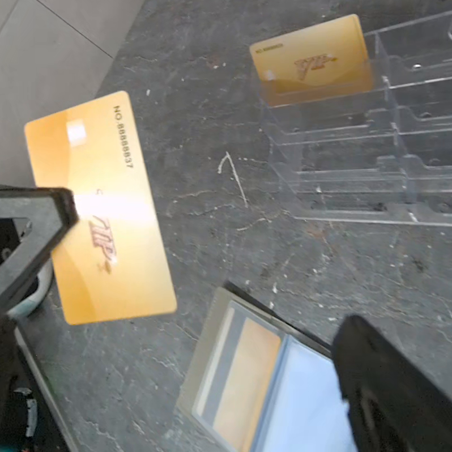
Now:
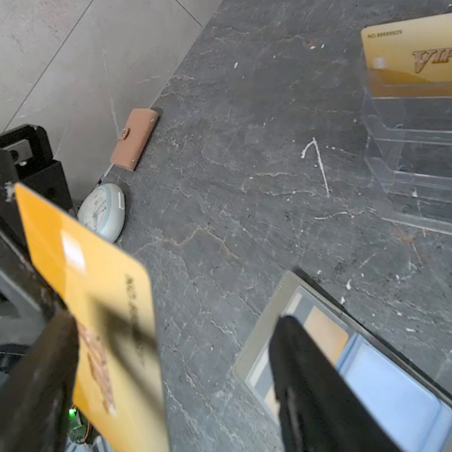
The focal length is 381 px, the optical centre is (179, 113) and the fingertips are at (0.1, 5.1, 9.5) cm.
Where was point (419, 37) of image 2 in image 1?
[297, 47]
